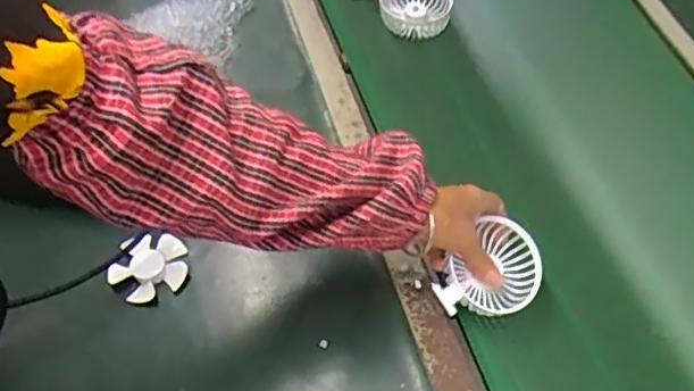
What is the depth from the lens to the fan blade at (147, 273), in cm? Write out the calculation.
Edges: (106, 271), (189, 271)
Actual span across the line of sight ≈ 8.1 cm
Apparent span = 189 − 106 = 83 px
Focal length ≈ 640 px
Distance from the camera = focal length × actual span ÷ apparent span = 640 × 8.1 ÷ 83 = 62.5 cm
